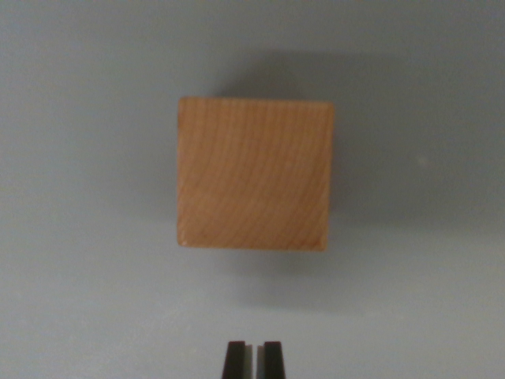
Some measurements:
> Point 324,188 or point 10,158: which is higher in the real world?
Point 324,188
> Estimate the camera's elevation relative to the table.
17.9 centimetres
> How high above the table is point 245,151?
4.2 centimetres
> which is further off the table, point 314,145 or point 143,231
Point 314,145
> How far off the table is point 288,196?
4.2 centimetres
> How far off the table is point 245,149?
4.2 centimetres
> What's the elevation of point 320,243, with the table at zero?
4.2 centimetres
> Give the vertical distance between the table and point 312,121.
4.2 centimetres
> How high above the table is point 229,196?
4.2 centimetres
